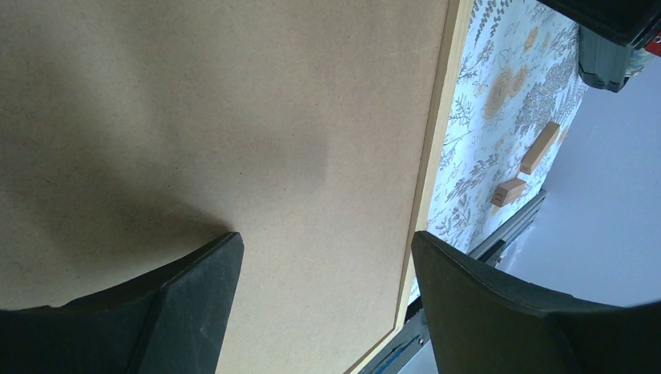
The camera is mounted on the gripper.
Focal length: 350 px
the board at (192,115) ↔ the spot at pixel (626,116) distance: 729mm
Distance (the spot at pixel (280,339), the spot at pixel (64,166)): 161mm
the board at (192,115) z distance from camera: 115mm
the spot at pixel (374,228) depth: 233mm
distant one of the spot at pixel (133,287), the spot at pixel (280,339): The spot at pixel (280,339)
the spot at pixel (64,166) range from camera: 98mm
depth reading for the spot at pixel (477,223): 442mm
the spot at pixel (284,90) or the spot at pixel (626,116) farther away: The spot at pixel (626,116)
